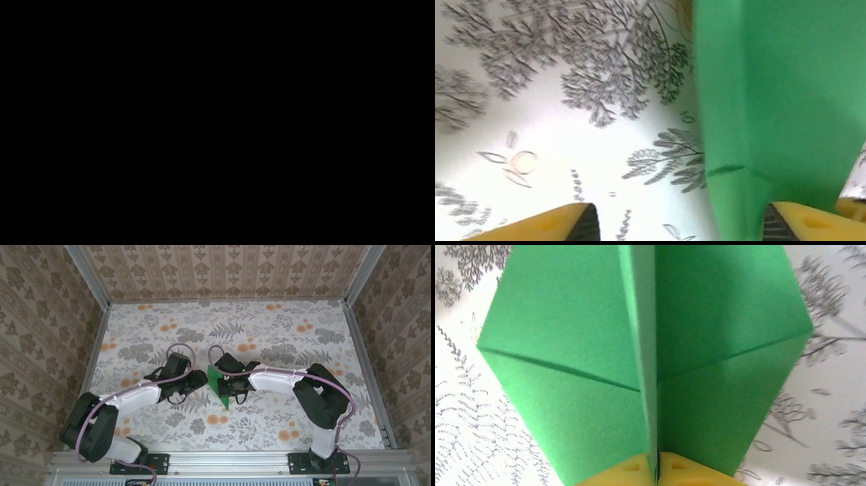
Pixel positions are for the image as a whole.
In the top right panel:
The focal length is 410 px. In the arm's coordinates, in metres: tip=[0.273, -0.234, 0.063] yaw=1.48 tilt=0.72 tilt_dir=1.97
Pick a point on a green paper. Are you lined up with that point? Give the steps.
Green paper: at (795, 52)
Spot straight below the gripper: (586, 162)
Offset right in the picture ≈ 0.069 m
Offset up in the picture ≈ 0.033 m
Picture right, in the arm's axes = (cos(yaw), sin(yaw)) = (cos(1.48), sin(1.48)) = (0.091, 0.996)
Picture up, in the arm's axes = (-sin(yaw), cos(yaw)) = (-0.996, 0.091)
Move = offset right · picture right + offset up · picture up = 0.069 · (0.091, 0.996) + 0.033 · (-0.996, 0.091) = (-0.027, 0.072) m
Goal = tip + move = (0.273, -0.234) + (-0.027, 0.072) = (0.246, -0.162) m
Length of the move = √((-0.027)² + 0.072²) = 0.077 m
Lined up (within 0.02 m)? 0.077 ≥ 0.02, so no
